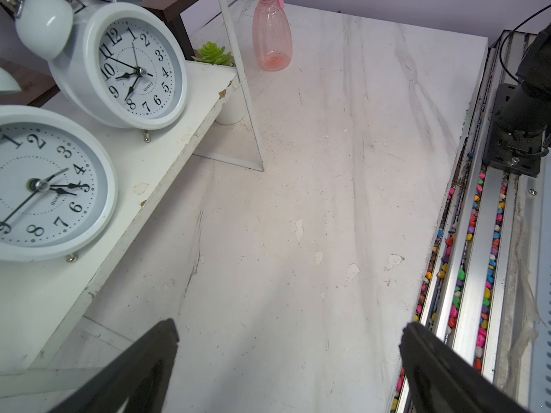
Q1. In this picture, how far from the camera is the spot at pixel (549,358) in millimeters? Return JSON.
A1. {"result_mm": 225}

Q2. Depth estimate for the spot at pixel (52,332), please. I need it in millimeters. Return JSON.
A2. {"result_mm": 150}

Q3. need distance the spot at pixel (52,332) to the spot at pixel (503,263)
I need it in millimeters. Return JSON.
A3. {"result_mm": 447}

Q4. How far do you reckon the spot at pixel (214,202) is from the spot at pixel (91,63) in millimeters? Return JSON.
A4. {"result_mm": 240}

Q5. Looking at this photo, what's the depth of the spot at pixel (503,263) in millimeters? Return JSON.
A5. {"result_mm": 277}

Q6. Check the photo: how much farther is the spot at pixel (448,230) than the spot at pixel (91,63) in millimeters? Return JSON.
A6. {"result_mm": 166}

